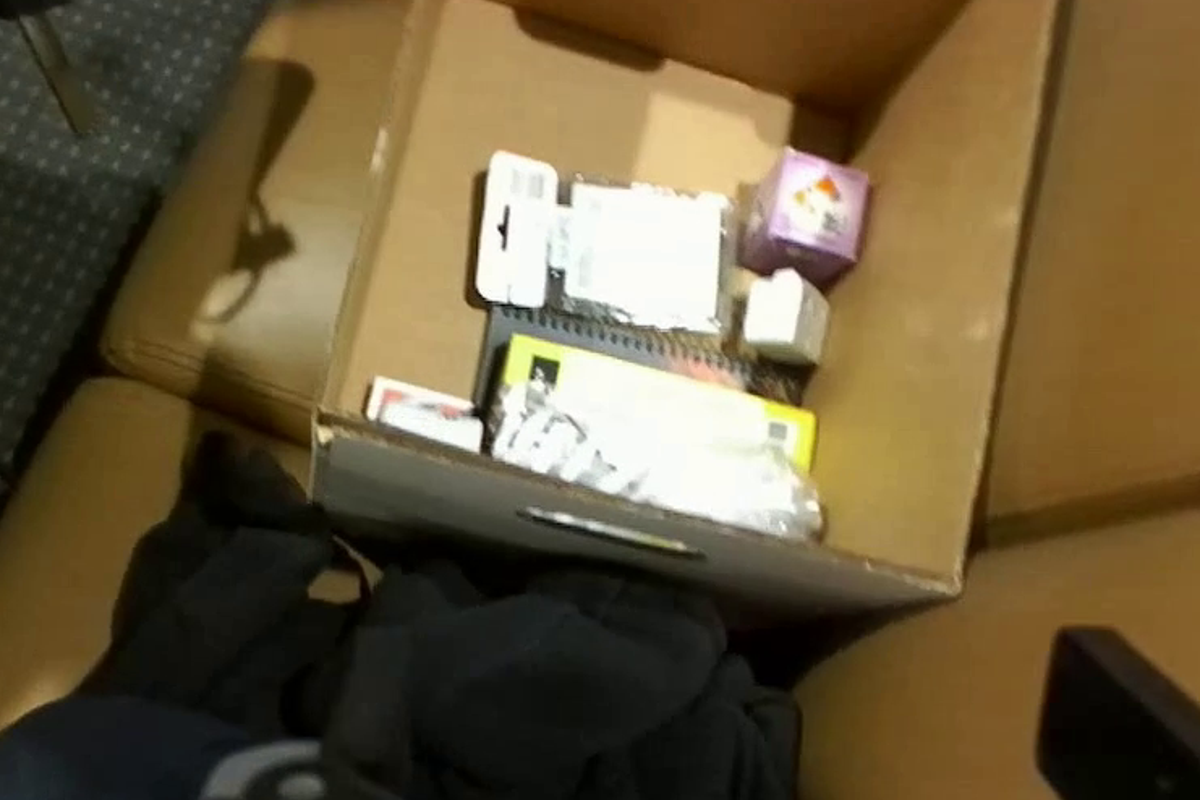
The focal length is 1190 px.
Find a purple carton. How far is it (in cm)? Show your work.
Position in the image: (804, 225)
Opposite edges: (752, 204), (862, 232)
Size in the image = √((862 − 752)² + (232 − 204)²) = 114 px
Physical size ≈ 7.4 cm
Depth = focal length × physical size / size in the image = 1190 × 7.4 / 114 = 77.2 cm
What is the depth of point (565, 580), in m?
0.636
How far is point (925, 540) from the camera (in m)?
0.613
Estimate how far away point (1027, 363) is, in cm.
60.3
